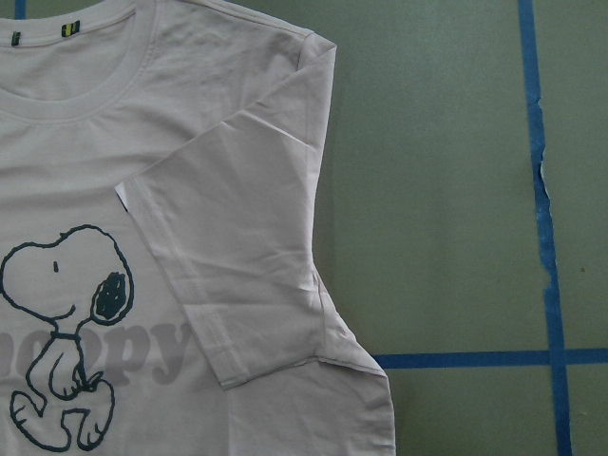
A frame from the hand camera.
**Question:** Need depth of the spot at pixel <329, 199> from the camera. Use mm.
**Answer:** ~323 mm

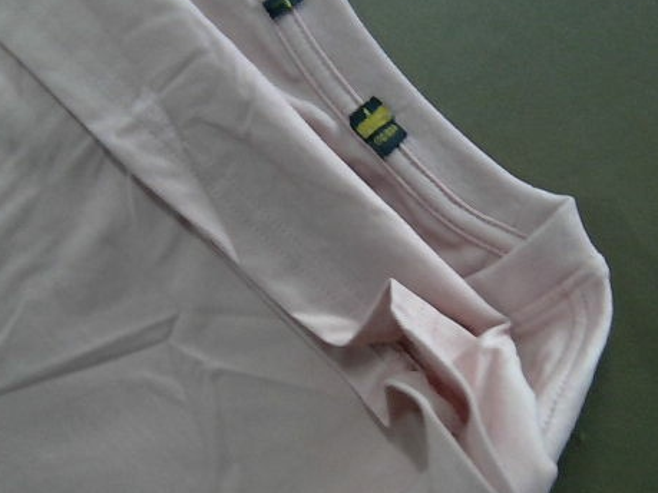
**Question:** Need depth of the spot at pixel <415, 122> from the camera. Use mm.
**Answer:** ~207 mm

